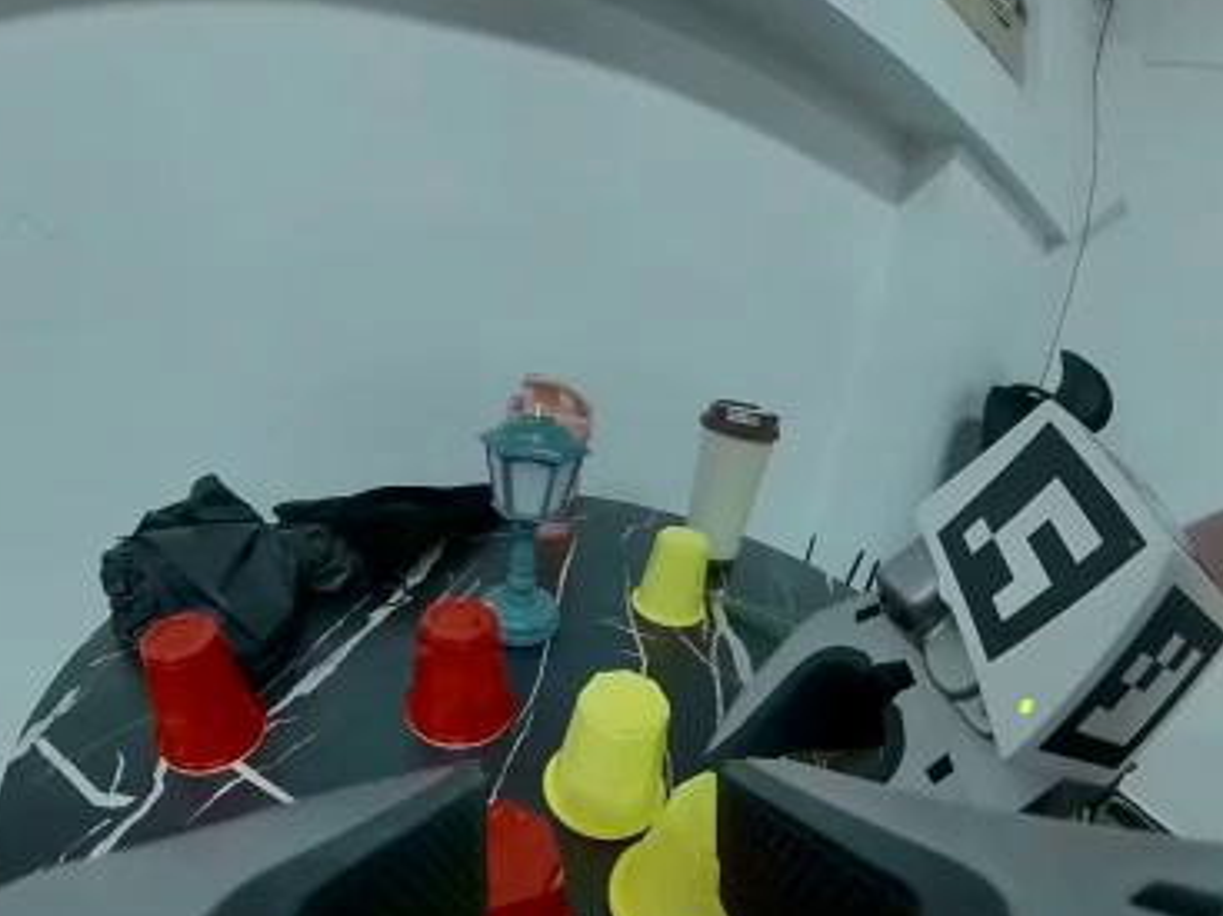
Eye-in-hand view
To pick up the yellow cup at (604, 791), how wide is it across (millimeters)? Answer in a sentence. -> The yellow cup at (604, 791) has a width of 56 millimeters.
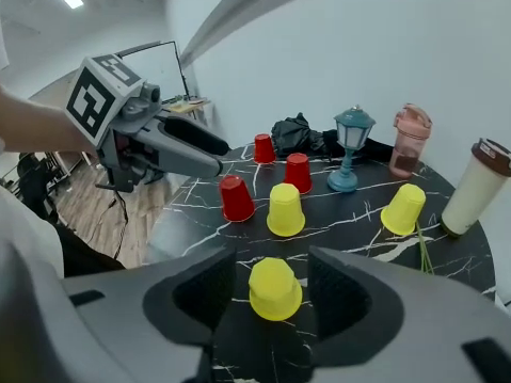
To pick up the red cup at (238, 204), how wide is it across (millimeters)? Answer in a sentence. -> The red cup at (238, 204) has a width of 52 millimeters.
